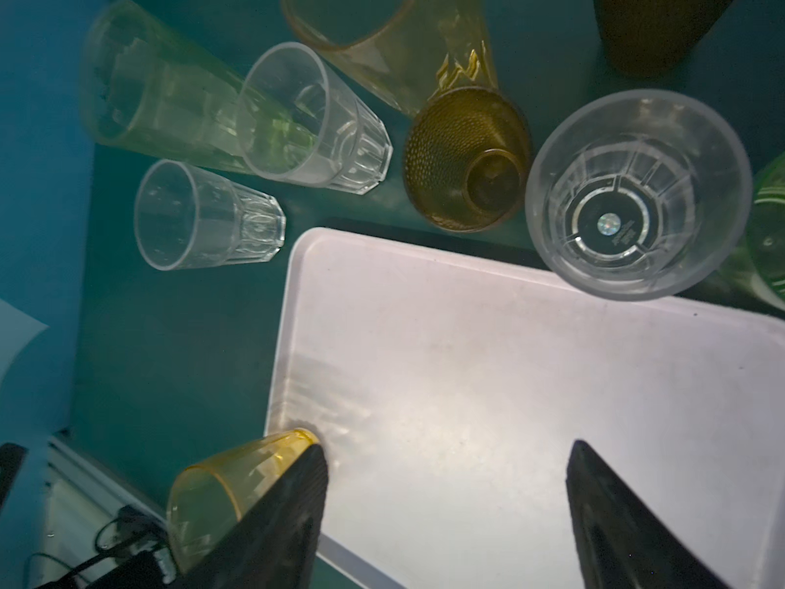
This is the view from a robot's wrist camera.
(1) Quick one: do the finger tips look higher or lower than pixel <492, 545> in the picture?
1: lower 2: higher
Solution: 2: higher
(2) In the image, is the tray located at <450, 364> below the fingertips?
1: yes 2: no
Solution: 2: no
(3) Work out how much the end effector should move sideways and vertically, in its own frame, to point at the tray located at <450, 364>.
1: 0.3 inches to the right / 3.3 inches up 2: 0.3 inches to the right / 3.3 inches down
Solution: 2: 0.3 inches to the right / 3.3 inches down
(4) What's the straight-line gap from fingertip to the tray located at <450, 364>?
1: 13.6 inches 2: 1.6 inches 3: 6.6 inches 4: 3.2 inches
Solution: 3: 6.6 inches
